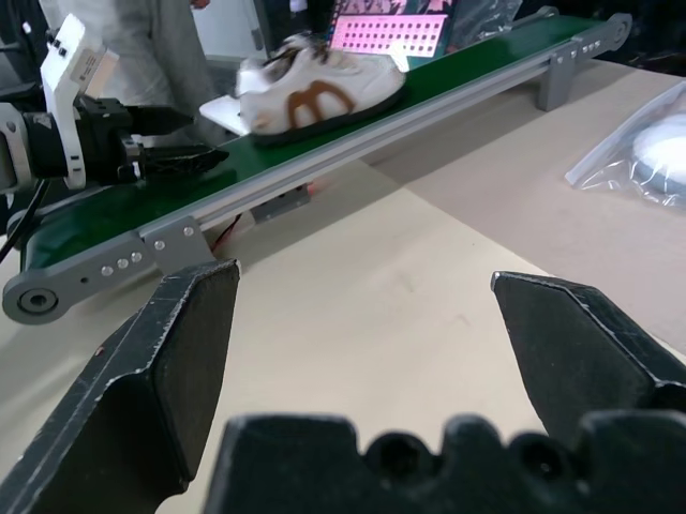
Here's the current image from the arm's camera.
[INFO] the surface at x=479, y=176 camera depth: 41.1 cm
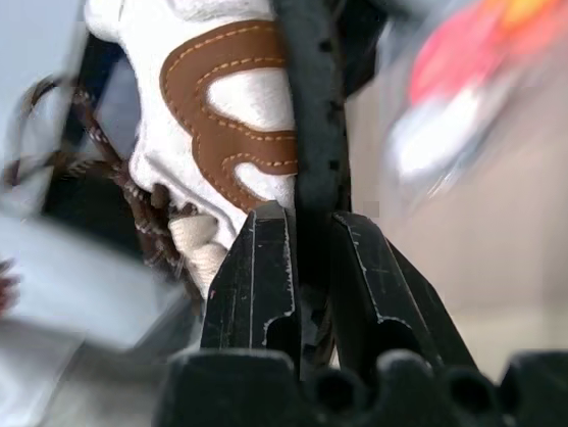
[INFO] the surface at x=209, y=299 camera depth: 6.7 cm
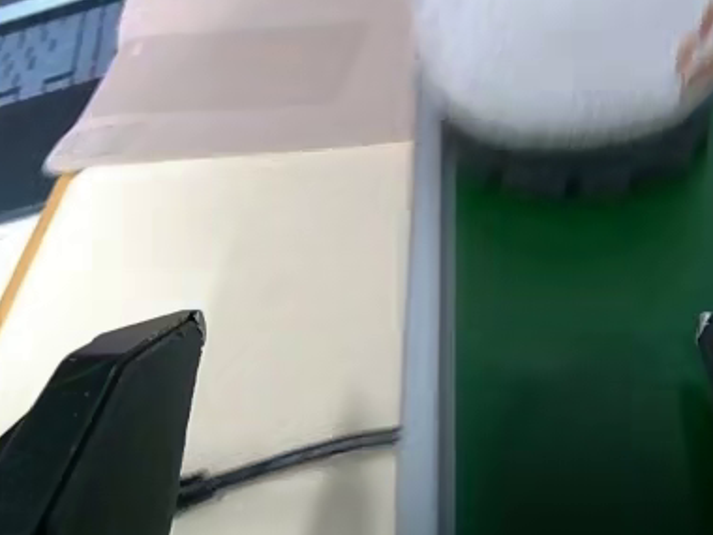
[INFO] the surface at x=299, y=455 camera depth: 18.6 cm
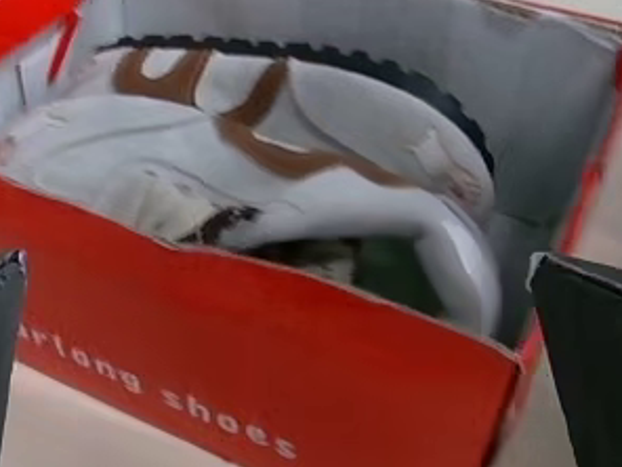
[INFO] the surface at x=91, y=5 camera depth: 28.3 cm
